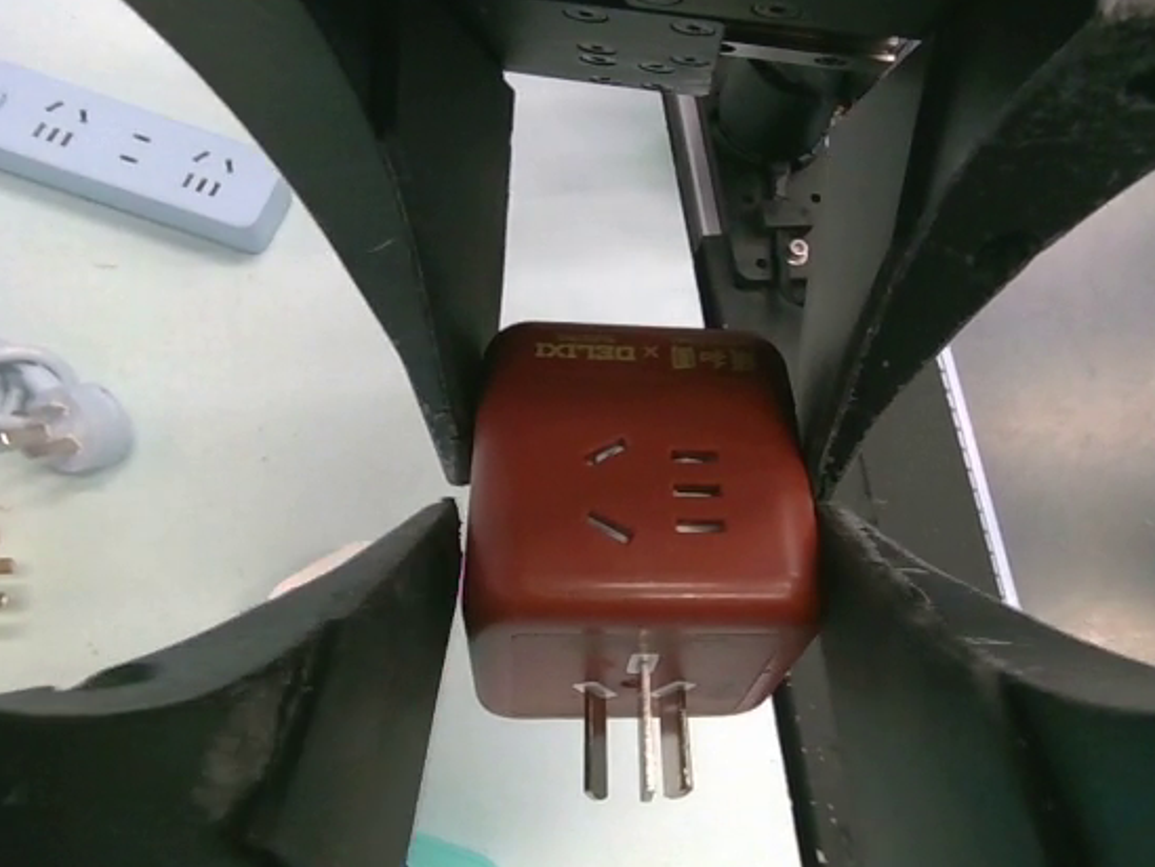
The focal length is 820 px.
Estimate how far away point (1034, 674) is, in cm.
7.3
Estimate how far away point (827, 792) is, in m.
0.366
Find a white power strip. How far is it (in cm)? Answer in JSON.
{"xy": [43, 129], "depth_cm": 37.6}
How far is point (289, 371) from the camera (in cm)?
38.7
